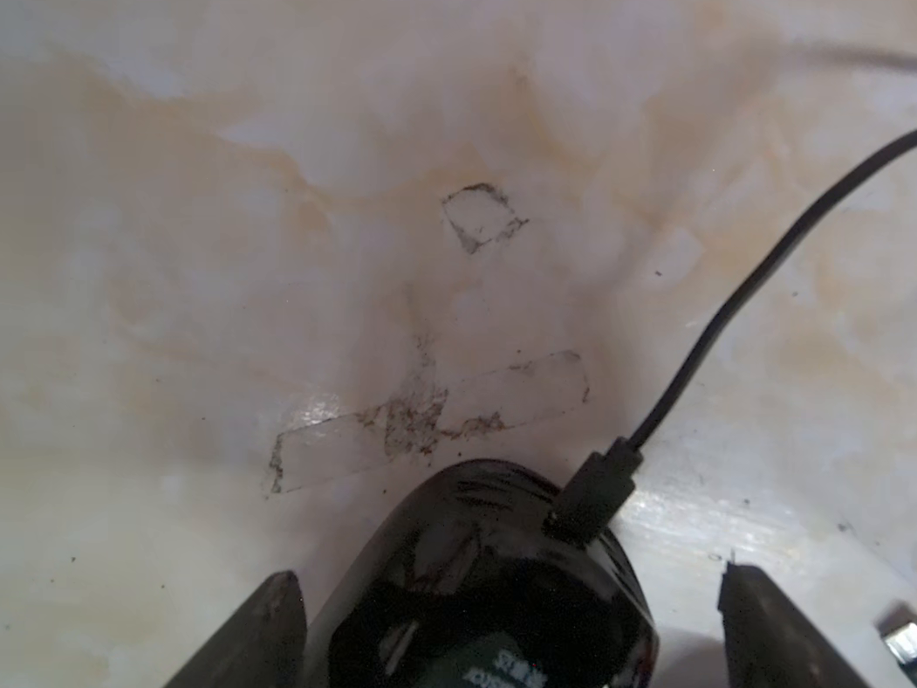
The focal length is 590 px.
To center the black shaver at <477, 648> on the gripper's axis, what sideways and vertical motion is required?
0.004 m to the left; 0.001 m down
